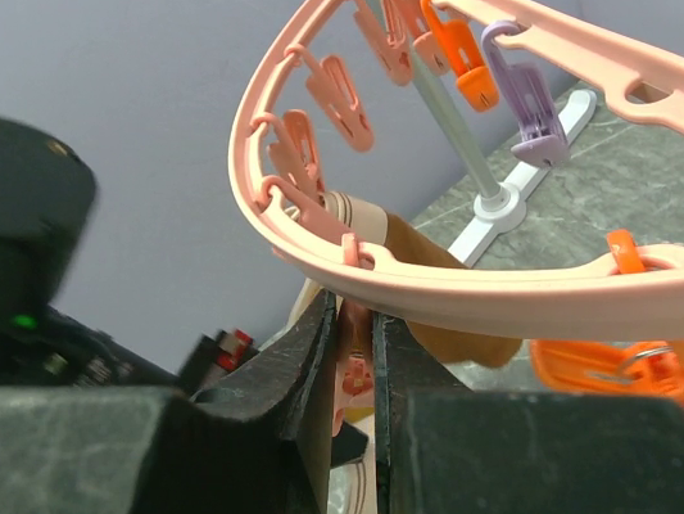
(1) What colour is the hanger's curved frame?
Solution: light pink
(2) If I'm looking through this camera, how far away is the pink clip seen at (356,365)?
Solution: 15.2 centimetres
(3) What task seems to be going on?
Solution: The gripper is handling a clip on a hanging drying rack.
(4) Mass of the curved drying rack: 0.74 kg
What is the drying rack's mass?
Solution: 0.74 kg
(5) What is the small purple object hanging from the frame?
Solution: clip
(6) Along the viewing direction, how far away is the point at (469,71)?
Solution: 21.1 centimetres
